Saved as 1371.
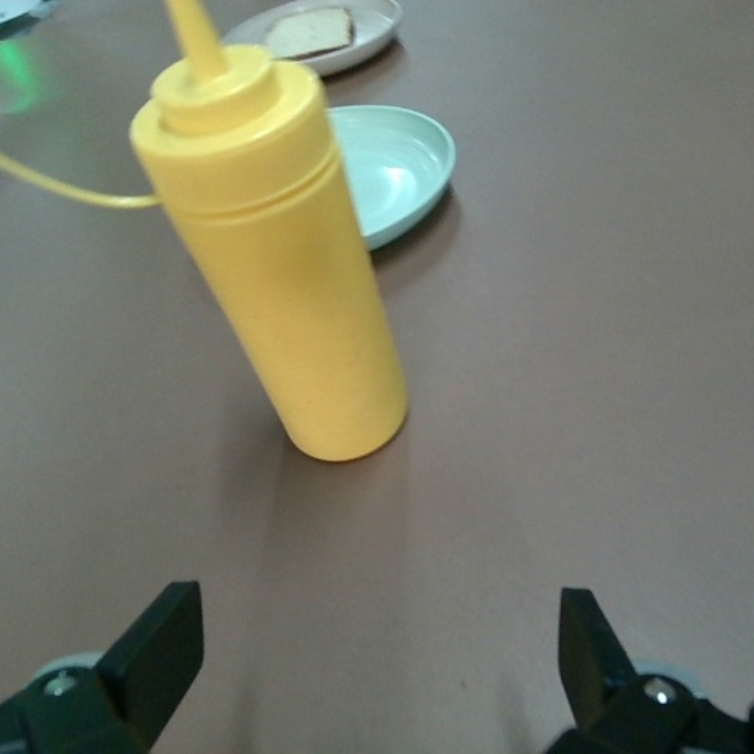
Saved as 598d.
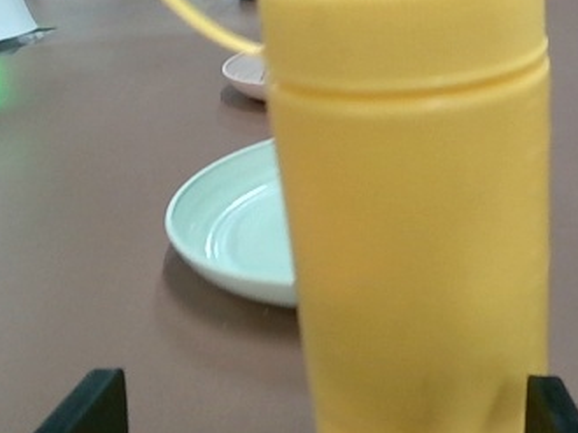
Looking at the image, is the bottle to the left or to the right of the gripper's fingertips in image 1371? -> left
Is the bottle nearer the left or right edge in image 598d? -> right
